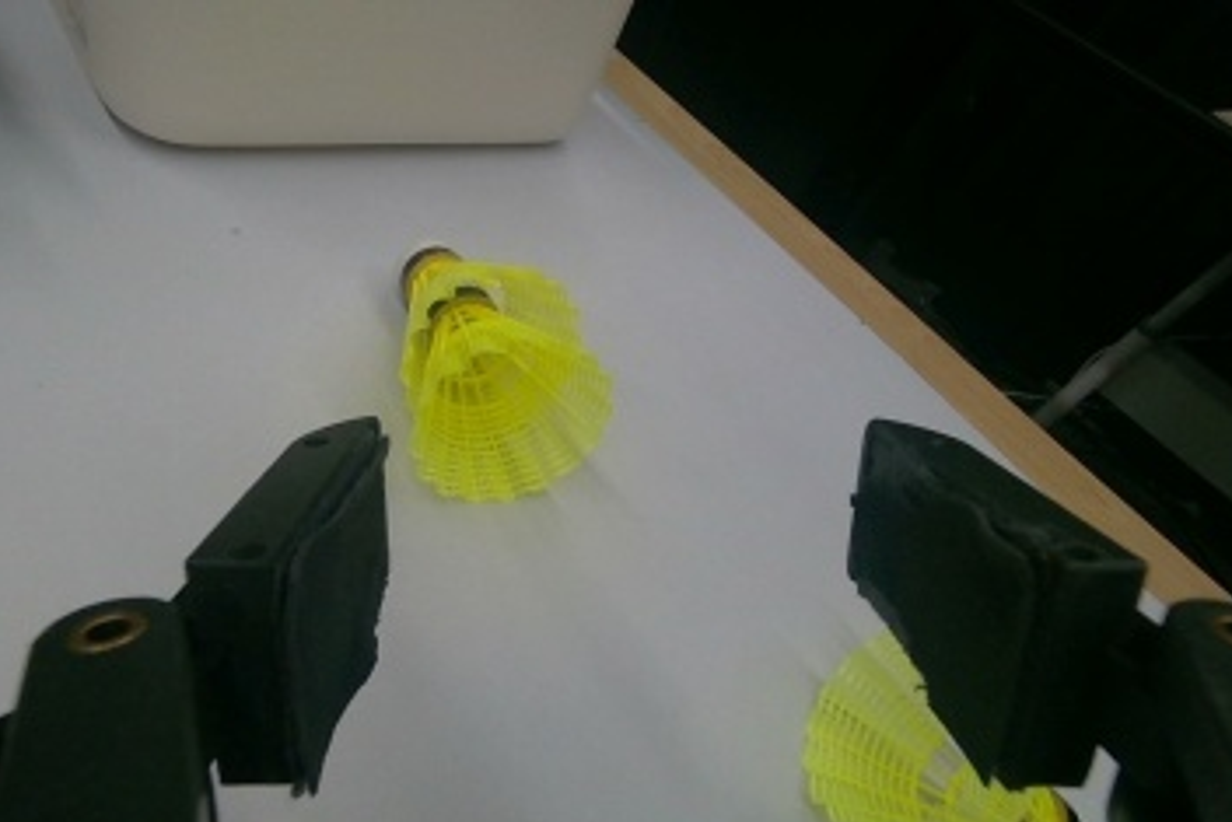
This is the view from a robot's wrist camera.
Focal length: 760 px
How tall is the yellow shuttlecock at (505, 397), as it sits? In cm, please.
Its top is 4.7 centimeters up.
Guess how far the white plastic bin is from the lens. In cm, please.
It's about 28.7 centimeters away.
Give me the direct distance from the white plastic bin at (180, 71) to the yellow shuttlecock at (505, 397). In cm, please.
It's about 17.7 centimeters.
